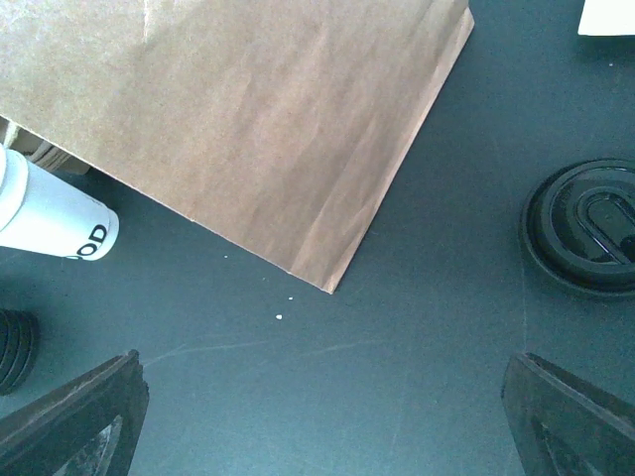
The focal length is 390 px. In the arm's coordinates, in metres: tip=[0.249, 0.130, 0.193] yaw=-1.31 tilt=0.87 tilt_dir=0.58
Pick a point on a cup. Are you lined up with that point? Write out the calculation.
Cup: at (50, 217)
Where the gripper would land if lowered straight down: (422, 379)
Error right in the image ≈ -0.303 m
Error up in the image ≈ 0.137 m
Image right, in the arm's axes = (cos(yaw), sin(yaw)) = (cos(-1.31), sin(-1.31)) = (0.258, -0.966)
Image up, in the arm's axes = (-sin(yaw), cos(yaw)) = (0.966, 0.258)
Move = error right × image right + error up × image up = -0.303 × (0.258, -0.966) + 0.137 × (0.966, 0.258) = (0.054, 0.328) m
Goal = tip + move = (0.249, 0.130) + (0.054, 0.328) = (0.303, 0.458) m
Distance to move = √(0.054² + 0.328²) = 0.332 m
Lined up (within 0.02 m)? 0.332 ≥ 0.02, so no
